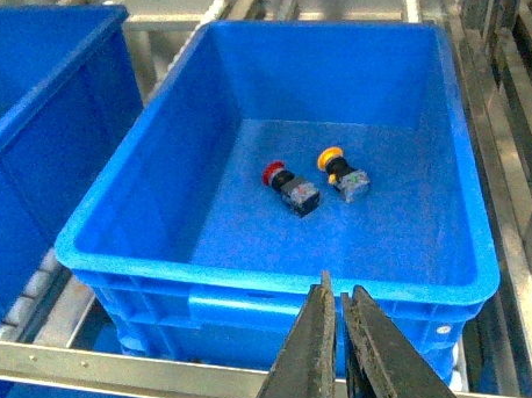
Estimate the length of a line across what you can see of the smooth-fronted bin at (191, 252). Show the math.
Real size ≈ 32.5 cm
Opposite edges: (97, 181), (483, 205)
Apparent size = √((483 - 97)² + (205 - 181)²) = 387 px
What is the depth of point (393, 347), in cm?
7.7
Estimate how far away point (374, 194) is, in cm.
61.4
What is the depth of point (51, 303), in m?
0.508
